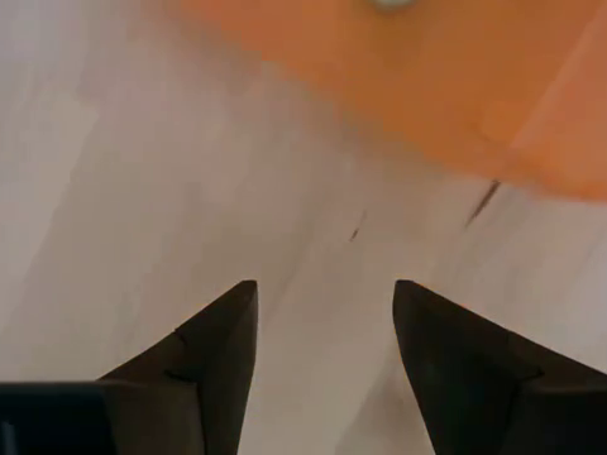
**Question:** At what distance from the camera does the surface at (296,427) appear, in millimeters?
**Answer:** 168 millimeters

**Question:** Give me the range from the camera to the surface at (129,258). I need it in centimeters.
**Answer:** 16.2 centimeters

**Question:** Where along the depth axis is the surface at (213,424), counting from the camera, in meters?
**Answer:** 0.064 meters

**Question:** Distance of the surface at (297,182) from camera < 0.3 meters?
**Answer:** Yes

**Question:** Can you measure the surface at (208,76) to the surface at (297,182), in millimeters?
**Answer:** 53 millimeters

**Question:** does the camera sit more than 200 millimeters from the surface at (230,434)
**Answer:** No

